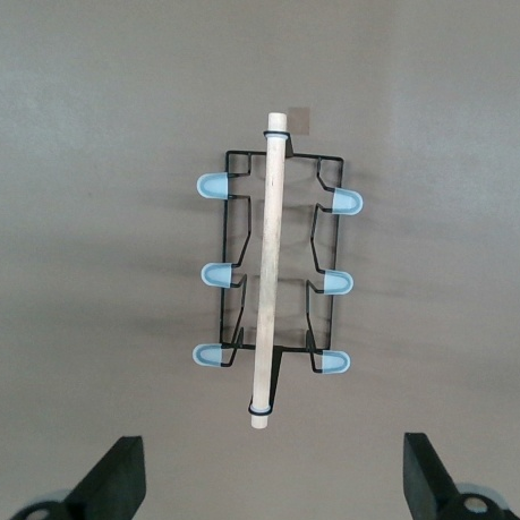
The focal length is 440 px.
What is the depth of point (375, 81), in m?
0.479
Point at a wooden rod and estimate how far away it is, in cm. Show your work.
Position in the image: (269, 265)
Edges: (260, 429), (277, 112)
Size in pixels = sqrt((277 - 260)^2 + (429 - 112)^2) = 317 px
Actual size: about 25.3 cm
Depth = focal length * actual size / size in pixels = 440 * 25.3 / 317 = 35.1 cm
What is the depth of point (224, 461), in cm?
56.0
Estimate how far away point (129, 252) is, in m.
0.514
